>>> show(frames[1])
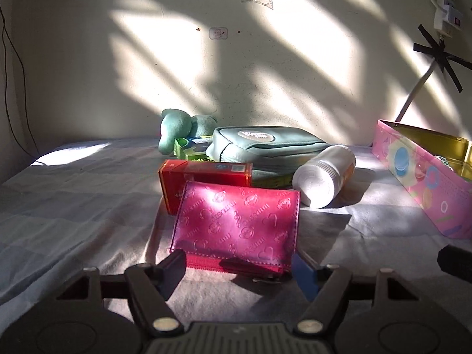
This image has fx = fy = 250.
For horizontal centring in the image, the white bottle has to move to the left.
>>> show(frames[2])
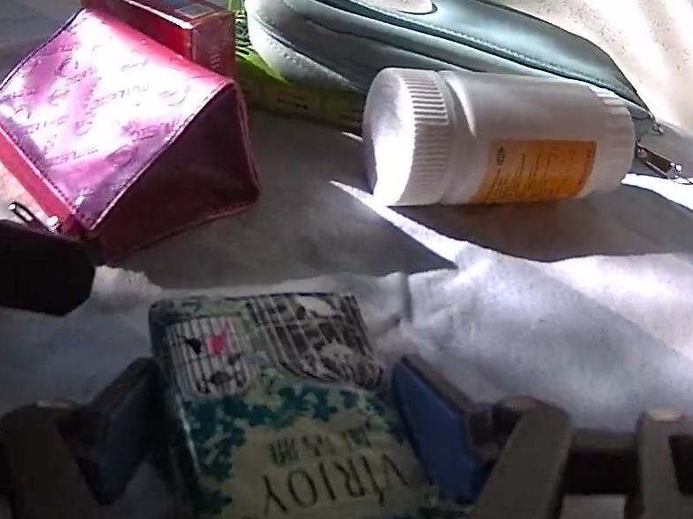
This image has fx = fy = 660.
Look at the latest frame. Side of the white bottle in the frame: right.
